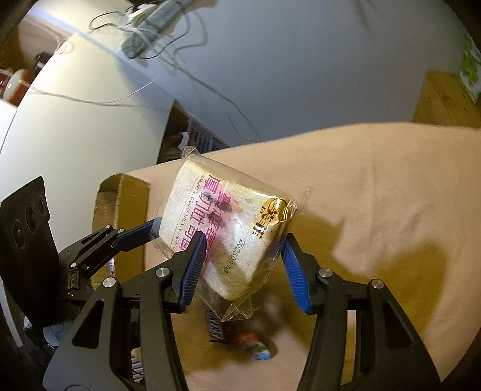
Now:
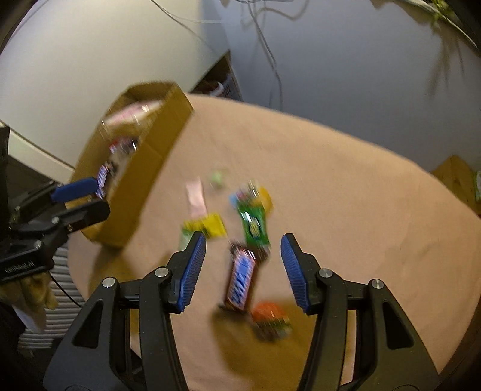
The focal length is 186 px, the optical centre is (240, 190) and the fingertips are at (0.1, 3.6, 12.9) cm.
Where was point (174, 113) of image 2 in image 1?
[130, 197]
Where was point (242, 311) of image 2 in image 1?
[228, 342]
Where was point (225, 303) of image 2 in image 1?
[211, 337]
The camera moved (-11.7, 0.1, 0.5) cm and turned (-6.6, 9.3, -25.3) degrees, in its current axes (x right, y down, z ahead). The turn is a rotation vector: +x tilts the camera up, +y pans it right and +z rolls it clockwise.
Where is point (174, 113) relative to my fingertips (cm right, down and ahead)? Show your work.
Match in image 1: (130, 197)
Lens distortion: too large to triangulate
Depth by eye: about 23.8 cm
Right of the camera: about -9.5 cm
Down from the camera: about -11.0 cm
From the fingertips = (right, down, depth) - fingertips = (-9.5, -11.0, 23.8) - (0.1, 3.6, 12.9) = (-9.6, -14.6, 10.9) cm
Would closing now pinch that exact spot? no
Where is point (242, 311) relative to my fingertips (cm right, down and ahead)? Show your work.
Match in image 1: (228, 342)
Lens distortion: too large to triangulate
Depth by eye: about 16.6 cm
Right of the camera: about 0.1 cm
Down from the camera: about 12.7 cm
From the fingertips = (right, down, depth) - fingertips = (0.1, 12.7, 16.6) - (0.1, 3.6, 12.9) = (0.0, 9.1, 3.7) cm
Would closing now pinch that exact spot? no
